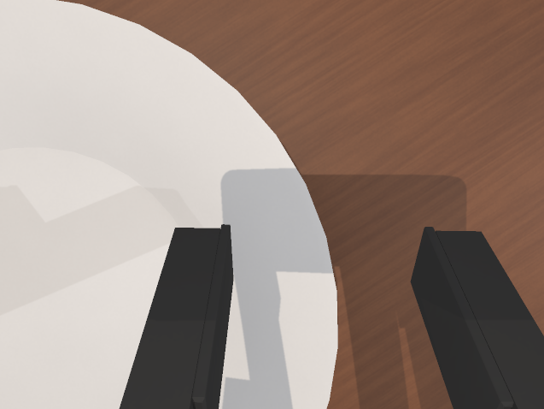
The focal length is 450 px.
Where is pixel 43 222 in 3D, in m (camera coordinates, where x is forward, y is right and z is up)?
(0.139, -0.071, -0.005)

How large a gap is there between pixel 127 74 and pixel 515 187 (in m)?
0.13

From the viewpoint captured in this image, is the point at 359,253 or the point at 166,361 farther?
the point at 359,253

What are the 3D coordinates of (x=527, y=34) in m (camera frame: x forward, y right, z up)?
(0.146, 0.084, 0.056)

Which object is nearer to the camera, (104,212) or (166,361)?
(166,361)

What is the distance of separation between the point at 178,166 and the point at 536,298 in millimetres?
127

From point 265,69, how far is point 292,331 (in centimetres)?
8.2

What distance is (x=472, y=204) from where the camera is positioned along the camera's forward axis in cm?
14.9

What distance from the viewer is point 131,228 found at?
141 mm

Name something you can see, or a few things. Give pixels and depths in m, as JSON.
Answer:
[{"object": "plate", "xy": [102, 217], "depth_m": 0.140}]

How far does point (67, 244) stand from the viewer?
140 millimetres

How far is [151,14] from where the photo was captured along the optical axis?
141 millimetres

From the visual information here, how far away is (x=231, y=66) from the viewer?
14.3 cm

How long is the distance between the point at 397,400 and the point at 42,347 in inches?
4.65

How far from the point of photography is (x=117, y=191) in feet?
0.46

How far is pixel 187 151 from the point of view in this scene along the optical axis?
0.435ft

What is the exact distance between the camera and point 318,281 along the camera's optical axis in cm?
12.9
